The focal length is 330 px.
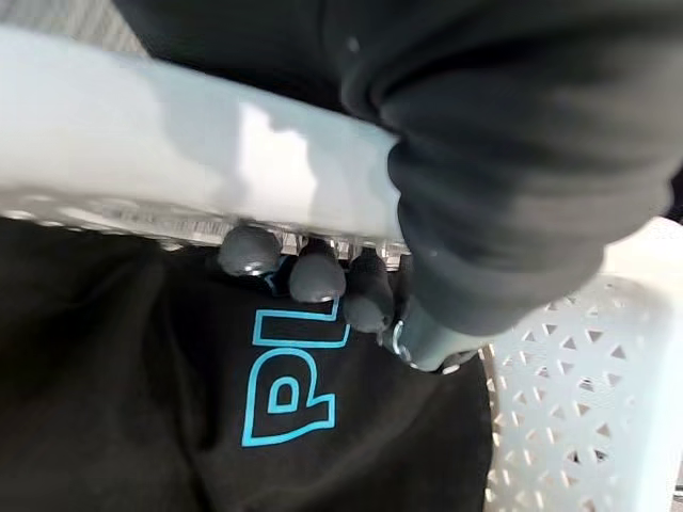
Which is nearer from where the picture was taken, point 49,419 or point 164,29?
point 164,29

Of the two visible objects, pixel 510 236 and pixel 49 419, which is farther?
pixel 49 419

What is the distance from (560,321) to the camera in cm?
15.5

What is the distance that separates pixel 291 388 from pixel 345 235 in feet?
0.255

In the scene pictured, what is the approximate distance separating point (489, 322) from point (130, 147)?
76mm

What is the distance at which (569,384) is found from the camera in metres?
0.148

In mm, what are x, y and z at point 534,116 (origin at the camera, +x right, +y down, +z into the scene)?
(23, -20, 42)

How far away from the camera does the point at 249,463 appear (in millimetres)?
131

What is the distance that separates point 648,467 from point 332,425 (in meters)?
0.121

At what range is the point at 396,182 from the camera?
0.063 m

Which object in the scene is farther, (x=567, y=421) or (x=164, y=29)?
(x=567, y=421)

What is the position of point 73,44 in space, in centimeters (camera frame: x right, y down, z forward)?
(-4.1, -3.5, 4.9)

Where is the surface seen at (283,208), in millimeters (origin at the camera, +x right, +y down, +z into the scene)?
(-14, -15, 73)

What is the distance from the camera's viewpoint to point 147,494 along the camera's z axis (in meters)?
0.117

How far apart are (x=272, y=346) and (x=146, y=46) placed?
0.334 feet

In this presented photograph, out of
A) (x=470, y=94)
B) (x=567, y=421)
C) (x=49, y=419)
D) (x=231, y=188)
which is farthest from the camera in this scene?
(x=567, y=421)

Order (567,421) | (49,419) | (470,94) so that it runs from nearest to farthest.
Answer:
(470,94)
(49,419)
(567,421)

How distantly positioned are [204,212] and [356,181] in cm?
3.5

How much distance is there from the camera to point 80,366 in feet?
0.381

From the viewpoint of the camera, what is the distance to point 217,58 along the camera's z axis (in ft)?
0.218

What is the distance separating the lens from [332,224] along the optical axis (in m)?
0.079

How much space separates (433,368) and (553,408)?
0.092 metres

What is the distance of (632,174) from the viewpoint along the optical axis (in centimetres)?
4.5
